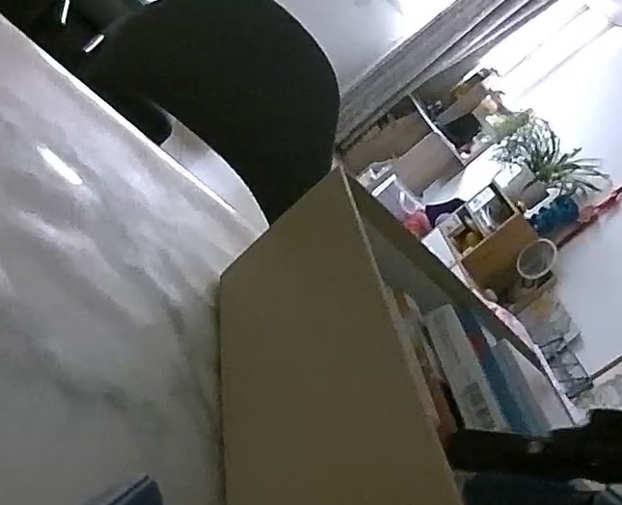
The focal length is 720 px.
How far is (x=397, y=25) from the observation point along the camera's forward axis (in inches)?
191.06

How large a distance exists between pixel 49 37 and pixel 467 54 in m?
4.391

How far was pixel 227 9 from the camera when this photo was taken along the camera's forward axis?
1088mm

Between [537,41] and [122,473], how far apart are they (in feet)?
17.006

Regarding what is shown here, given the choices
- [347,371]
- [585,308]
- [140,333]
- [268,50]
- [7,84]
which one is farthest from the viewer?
[585,308]

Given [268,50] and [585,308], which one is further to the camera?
[585,308]

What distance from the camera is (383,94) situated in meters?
4.913

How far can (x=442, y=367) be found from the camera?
41.2 centimetres

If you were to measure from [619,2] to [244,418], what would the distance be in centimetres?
501.3

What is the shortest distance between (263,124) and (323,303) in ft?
2.833

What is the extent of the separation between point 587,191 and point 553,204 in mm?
238

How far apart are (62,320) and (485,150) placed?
4.177 metres

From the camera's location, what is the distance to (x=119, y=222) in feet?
1.391

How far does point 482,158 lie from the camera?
427.0 centimetres

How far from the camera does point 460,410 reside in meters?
0.381

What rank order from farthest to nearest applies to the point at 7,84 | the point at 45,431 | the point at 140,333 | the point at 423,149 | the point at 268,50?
the point at 423,149 > the point at 268,50 > the point at 7,84 > the point at 140,333 > the point at 45,431

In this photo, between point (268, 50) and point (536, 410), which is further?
point (268, 50)

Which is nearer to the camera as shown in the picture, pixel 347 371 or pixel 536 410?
pixel 347 371

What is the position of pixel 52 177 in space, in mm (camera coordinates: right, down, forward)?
(-149, -45, 395)

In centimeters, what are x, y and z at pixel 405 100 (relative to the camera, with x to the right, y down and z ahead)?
(65.6, -108.6, 500.3)

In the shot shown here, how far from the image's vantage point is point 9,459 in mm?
235

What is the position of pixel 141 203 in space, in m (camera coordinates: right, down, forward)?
(-0.112, -0.033, 0.464)

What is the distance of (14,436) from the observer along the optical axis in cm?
24.5
